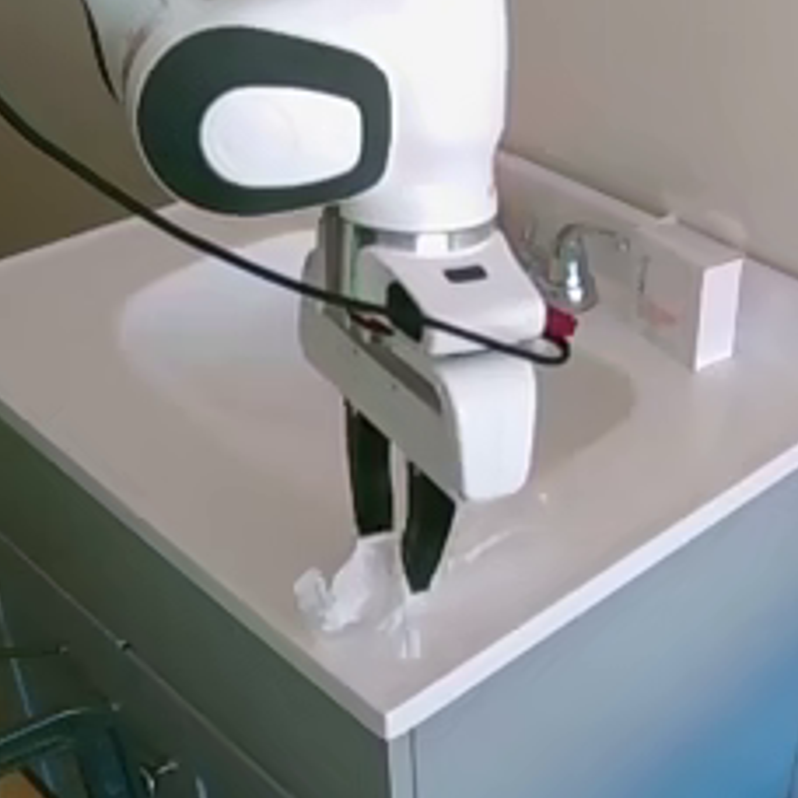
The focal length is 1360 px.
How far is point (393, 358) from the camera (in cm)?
70.8
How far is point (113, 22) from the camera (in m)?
0.654
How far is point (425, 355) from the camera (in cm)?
65.3
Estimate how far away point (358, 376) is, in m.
0.742
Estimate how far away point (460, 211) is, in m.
0.657
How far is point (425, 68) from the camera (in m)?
0.615
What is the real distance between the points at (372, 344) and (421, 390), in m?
0.057
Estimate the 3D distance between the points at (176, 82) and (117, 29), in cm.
10.0
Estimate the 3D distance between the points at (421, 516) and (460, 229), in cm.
16.0
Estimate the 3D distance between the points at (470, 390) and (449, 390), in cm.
1.0
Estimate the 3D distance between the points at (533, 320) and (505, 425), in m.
0.052
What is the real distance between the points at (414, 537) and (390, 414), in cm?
7.0
